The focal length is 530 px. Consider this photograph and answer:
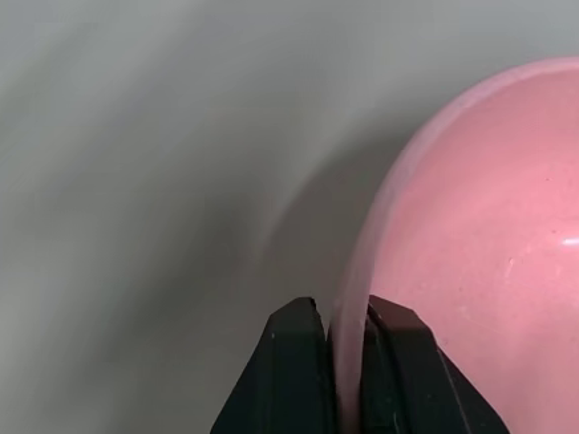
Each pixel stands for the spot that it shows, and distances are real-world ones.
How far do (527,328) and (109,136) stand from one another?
12.1 cm

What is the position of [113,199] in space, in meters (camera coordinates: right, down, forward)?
(-0.047, -0.004, 0.139)

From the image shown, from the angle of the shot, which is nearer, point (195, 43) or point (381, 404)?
point (381, 404)

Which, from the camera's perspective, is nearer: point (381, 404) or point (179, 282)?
point (381, 404)

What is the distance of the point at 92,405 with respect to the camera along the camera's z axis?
117 millimetres

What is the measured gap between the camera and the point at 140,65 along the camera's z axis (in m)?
0.16

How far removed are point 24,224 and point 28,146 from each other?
0.074 ft

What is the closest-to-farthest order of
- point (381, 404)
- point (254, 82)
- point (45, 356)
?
point (381, 404) → point (45, 356) → point (254, 82)

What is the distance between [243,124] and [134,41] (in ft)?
0.14

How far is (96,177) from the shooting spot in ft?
0.46

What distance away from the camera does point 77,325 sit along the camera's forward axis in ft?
0.41

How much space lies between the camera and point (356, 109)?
17.1cm

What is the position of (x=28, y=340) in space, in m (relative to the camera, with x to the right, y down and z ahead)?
(-0.061, 0.029, 0.120)

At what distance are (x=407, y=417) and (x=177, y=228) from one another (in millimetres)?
93

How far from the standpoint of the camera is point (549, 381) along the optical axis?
0.415ft

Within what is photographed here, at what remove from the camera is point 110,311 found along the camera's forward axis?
0.417ft

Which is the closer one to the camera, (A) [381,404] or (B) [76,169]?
(A) [381,404]

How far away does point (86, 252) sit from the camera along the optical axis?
13.1cm

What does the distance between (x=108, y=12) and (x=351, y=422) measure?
14.5cm

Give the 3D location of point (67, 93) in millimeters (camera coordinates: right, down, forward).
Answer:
(-62, -34, 148)

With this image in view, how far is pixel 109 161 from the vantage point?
0.14 metres

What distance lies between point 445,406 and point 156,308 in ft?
0.28

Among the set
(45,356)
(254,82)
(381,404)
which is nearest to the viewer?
(381,404)
